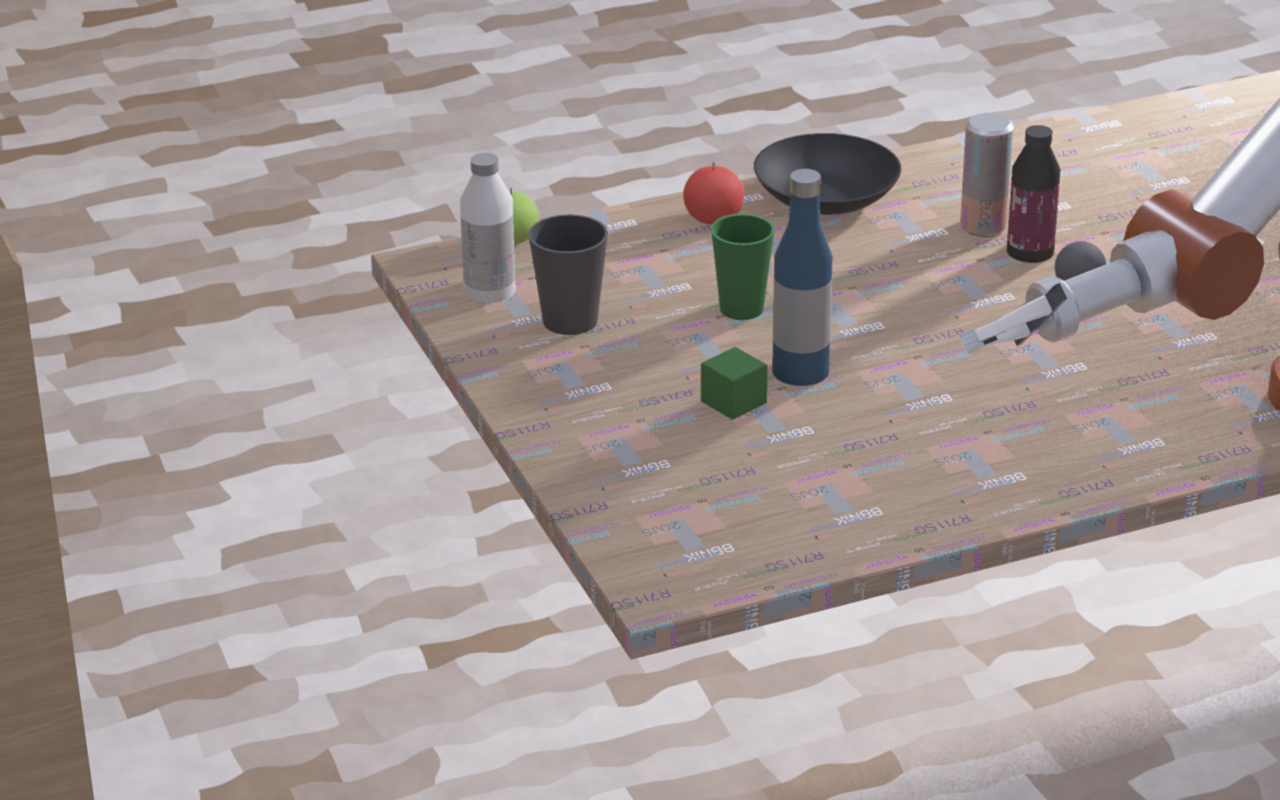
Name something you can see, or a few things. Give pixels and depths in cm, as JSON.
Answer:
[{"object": "can", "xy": [986, 174], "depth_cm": 330.6}, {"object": "block", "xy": [734, 383], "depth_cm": 301.0}]

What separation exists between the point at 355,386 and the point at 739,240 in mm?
1671

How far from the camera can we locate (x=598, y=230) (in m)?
3.168

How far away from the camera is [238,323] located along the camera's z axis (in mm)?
4943

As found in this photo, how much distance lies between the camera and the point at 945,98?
5628mm

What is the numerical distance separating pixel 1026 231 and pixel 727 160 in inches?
85.43

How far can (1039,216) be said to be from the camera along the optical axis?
3.271 m

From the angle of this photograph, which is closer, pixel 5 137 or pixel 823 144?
pixel 823 144

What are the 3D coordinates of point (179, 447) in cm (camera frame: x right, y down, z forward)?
(-71.8, 7.4, 462.5)

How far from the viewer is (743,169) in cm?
539.1

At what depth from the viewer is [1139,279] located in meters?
2.768

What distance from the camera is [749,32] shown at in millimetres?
5880

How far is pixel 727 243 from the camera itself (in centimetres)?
314.5

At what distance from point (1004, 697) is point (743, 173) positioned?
1567mm

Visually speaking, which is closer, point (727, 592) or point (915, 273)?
point (727, 592)

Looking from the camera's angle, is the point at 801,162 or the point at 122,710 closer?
the point at 801,162

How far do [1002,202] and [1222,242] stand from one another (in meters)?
0.604

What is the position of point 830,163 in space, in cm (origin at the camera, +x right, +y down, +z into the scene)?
(22.3, -27.7, 347.8)
